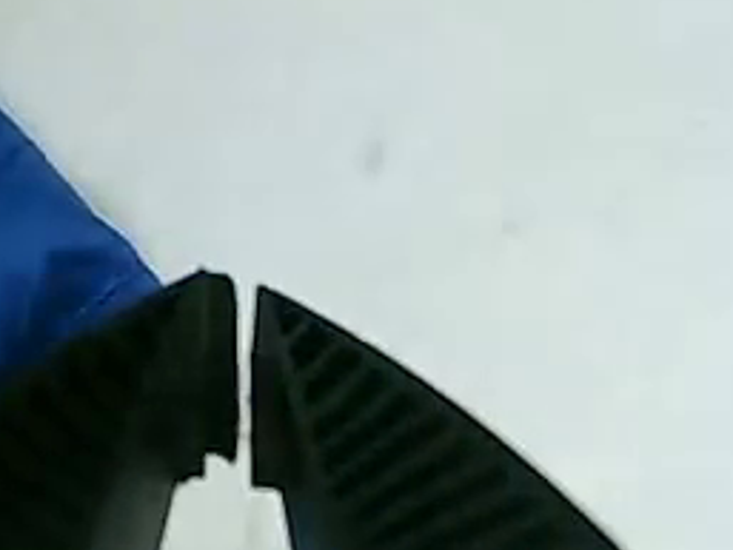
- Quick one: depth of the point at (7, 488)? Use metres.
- Somewhere near 0.102 m.
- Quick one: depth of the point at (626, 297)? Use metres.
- Somewhere near 0.327 m.
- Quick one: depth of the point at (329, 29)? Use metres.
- Somewhere near 0.312 m.
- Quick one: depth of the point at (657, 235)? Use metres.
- Somewhere near 0.333 m.
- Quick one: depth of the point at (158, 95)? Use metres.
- Somewhere near 0.296 m.
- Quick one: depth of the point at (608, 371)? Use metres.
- Somewhere near 0.323 m.
